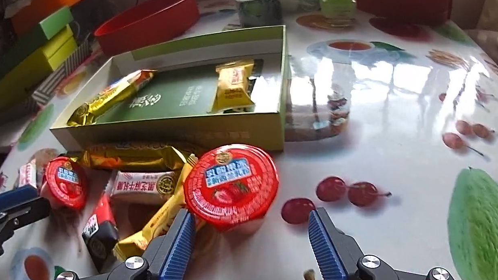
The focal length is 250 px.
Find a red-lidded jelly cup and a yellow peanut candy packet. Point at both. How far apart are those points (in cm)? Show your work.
Red-lidded jelly cup: at (231, 186), depth ~ 11.7 cm
Yellow peanut candy packet: at (231, 95), depth ~ 20.1 cm
Difference in the image plane ~ 6.2 cm
Depth difference = 20.1 - 11.7 = 8.4 cm
Straight-line distance = sqrt(difference in the image plane**2 + depth difference**2) = sqrt(6.2**2 + 8.4**2) = 10.4 cm
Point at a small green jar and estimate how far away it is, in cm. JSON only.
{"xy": [337, 0], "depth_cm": 28.9}
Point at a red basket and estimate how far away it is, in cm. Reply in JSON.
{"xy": [162, 18], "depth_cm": 34.9}
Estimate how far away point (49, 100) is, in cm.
35.3
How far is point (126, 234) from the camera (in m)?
0.15
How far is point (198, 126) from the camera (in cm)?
17.0
